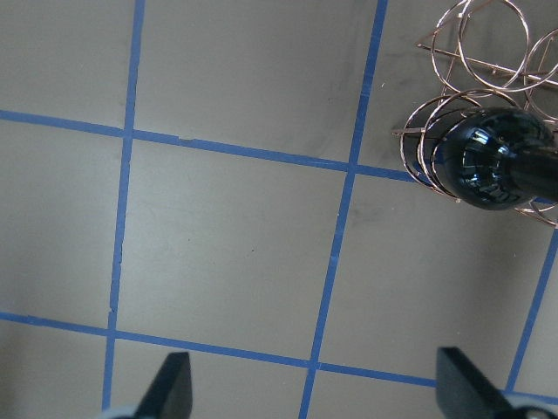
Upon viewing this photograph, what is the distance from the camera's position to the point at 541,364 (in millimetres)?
475

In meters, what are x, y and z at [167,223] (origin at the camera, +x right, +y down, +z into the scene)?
(-0.131, 0.019, 0.454)

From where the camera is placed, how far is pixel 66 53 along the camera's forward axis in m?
0.42

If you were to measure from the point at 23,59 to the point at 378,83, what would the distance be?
0.37m

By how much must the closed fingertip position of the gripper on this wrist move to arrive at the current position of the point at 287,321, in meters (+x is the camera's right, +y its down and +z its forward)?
(-0.007, 0.074, 0.313)

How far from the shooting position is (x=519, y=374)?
0.48 metres

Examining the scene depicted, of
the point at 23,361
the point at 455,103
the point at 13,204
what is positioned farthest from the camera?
the point at 23,361

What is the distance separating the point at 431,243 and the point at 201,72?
1.017ft

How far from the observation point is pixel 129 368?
1.608 feet

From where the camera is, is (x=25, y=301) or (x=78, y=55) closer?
(x=78, y=55)

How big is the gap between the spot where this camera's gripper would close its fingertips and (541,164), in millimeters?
166

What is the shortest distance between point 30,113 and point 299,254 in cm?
33.1

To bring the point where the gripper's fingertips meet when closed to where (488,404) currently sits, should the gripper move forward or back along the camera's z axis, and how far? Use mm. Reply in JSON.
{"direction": "back", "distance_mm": 50}

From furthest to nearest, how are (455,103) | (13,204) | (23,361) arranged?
1. (23,361)
2. (13,204)
3. (455,103)

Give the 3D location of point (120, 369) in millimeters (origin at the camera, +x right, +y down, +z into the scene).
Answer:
(-199, 198, 491)

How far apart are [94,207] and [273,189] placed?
0.662ft

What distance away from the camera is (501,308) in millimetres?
463

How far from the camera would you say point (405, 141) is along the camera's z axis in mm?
413

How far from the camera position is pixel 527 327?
0.47 m

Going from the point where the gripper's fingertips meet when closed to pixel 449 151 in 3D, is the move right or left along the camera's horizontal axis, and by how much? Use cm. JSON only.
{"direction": "right", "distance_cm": 10.5}

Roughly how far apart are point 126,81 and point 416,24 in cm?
30.4

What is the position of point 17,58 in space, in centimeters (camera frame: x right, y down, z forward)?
(-28.1, -15.7, 42.2)

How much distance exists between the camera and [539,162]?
22.3cm

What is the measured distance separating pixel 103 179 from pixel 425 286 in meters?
0.38

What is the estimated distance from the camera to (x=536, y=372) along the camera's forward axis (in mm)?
477

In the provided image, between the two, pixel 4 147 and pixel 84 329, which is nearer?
pixel 4 147
